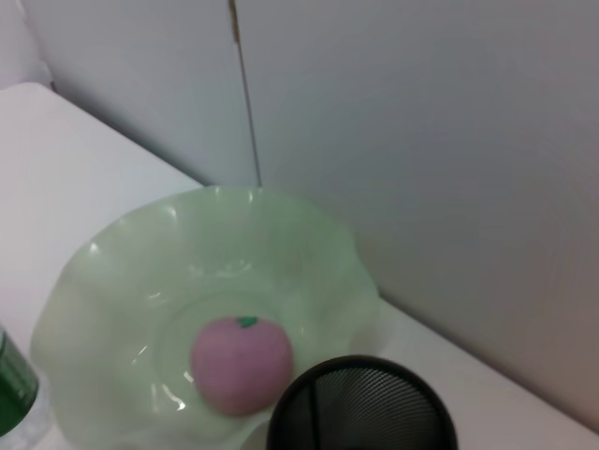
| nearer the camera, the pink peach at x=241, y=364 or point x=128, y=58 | The pink peach at x=241, y=364. |
